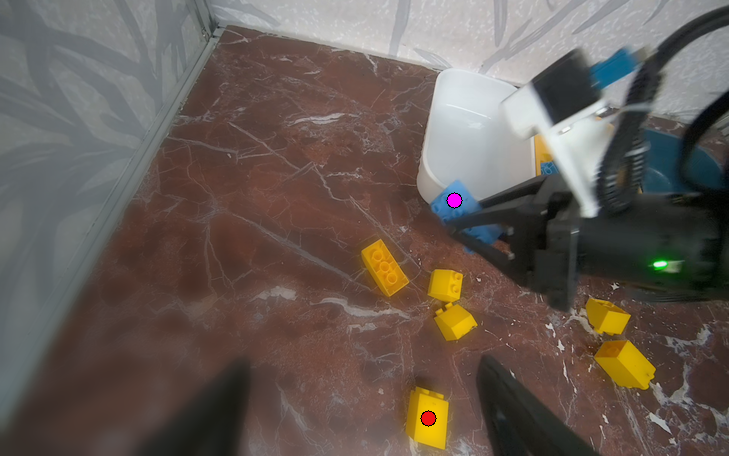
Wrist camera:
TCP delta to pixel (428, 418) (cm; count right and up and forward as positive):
(6.8, -18.9, 8.7)
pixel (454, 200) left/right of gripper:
right
